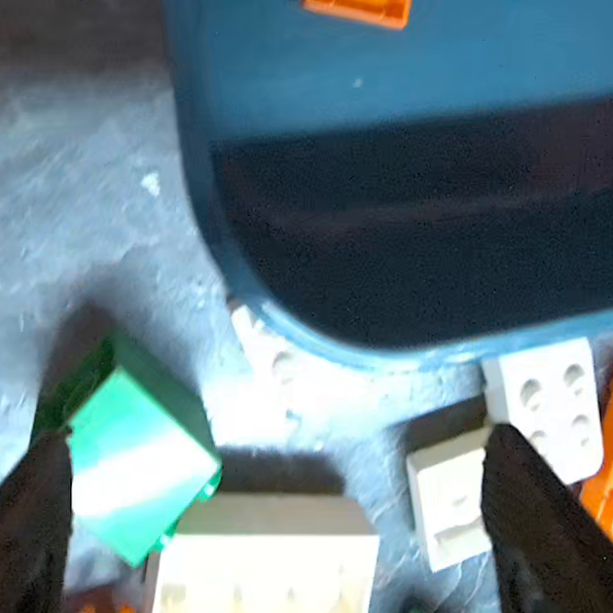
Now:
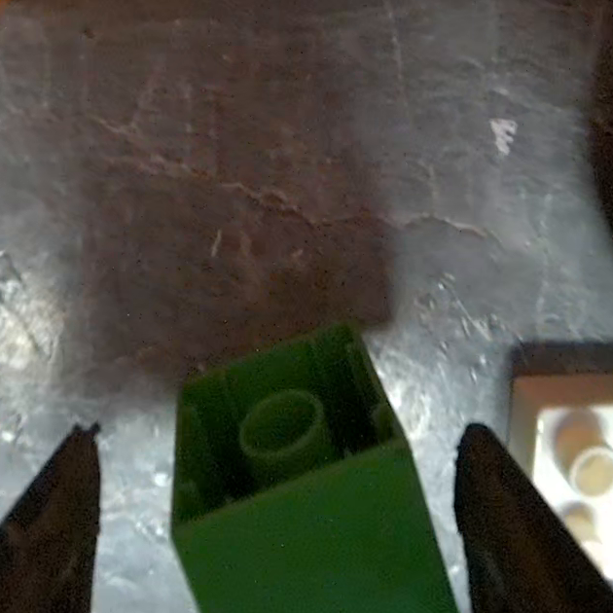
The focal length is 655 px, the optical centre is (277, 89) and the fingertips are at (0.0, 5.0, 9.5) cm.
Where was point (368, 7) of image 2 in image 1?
[43, 159]
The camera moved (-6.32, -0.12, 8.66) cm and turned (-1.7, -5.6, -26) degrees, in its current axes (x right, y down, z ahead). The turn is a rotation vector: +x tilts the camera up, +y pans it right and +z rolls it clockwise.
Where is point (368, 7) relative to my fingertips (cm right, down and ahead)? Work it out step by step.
In image 1: (43, 159)
Lens distortion: small
Corrected for the turn = (43, 159) rotated by (1.7, 5.6, 26) degrees = (109, 46)
Shift in x = 109 - 368 = -259 px
Pixels from centre = 109 - 277 = -168 px
Depth = (focal length · move right - pixels from centre · move ahead) / shift = (655 · (-6.32) - (-168) · 8.66) / (-259) = (-4139.6 - (-1454.88)) / (-259) = -2684.72 / (-259) = 10.4 cm
Right of the camera = (x - centre x) · depth / focal length = (368 - 277) · 10.4 / 655 = 1.4 cm
Down from the camera = (y - centre y) · depth / focal length = (7 - 89) · 10.4 / 655 = -1.3 cm
Offset = (right, down, depth) - fingertips = (1.4, -1.3, 10.4) - (0.0, 5.0, 9.5) = (1.4, -6.3, 0.9) cm
Would closing now pinch that exact spot? no
